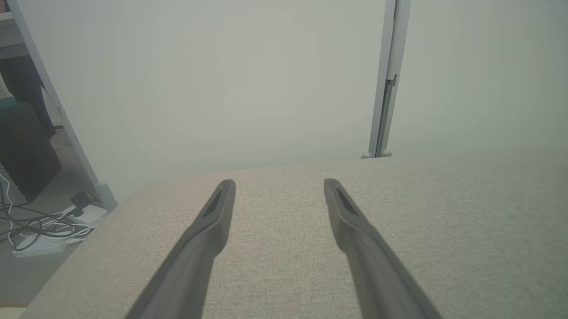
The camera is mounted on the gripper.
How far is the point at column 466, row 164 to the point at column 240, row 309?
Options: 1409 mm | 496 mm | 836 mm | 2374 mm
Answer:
496 mm
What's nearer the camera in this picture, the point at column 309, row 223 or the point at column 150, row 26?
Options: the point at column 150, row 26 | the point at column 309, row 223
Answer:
the point at column 309, row 223
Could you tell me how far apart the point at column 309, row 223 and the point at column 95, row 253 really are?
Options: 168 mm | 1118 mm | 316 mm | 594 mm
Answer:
316 mm
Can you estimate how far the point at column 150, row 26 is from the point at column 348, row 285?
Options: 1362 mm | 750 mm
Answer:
750 mm
